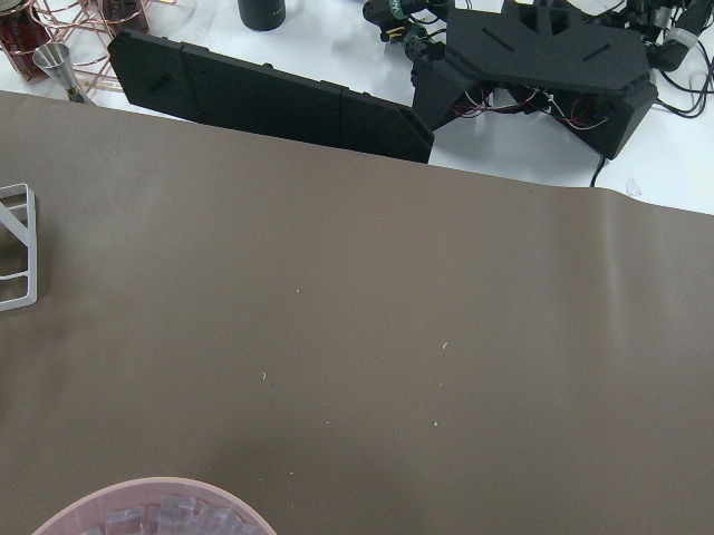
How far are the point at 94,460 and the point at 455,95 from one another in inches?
20.62

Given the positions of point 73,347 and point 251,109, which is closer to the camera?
point 73,347

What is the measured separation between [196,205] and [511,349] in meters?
0.340

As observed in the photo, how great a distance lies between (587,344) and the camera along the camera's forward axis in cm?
48.2

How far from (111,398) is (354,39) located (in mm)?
616

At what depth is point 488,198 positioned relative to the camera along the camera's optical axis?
548 millimetres

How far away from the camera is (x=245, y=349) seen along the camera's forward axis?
467 millimetres

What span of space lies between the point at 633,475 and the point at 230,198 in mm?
449

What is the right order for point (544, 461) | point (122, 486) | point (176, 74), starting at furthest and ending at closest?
point (176, 74), point (544, 461), point (122, 486)

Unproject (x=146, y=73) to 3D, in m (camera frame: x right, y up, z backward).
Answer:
(-0.247, 0.232, -0.608)

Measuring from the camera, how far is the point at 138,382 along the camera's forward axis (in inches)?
17.71

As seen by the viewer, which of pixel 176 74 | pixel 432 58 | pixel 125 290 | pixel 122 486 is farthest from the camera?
pixel 432 58

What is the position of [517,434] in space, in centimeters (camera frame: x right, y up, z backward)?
(13.6, -14.0, -44.3)

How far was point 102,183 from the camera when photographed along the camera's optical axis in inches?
21.20

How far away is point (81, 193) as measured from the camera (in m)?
0.532

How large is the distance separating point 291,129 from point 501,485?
43.4 centimetres

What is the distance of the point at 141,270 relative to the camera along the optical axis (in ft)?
1.631

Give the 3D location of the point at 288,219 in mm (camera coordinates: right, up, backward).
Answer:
(-71, 53, -529)

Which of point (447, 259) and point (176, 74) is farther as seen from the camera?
point (176, 74)

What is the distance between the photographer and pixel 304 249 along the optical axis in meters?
0.514

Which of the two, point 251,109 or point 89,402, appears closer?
point 89,402

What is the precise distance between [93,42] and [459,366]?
2.282 ft

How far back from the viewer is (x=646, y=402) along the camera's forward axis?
1.510 ft
